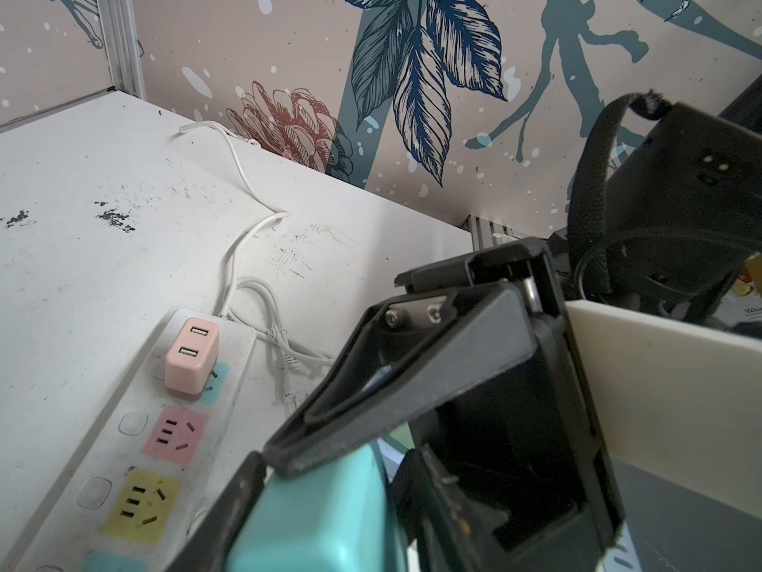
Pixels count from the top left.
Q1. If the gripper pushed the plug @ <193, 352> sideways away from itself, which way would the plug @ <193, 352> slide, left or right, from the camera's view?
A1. Left

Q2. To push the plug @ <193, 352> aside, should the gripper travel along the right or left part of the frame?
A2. Left

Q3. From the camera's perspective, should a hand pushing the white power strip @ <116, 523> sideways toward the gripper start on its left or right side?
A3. Left

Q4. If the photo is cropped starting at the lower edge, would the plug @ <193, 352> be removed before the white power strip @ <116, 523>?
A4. No

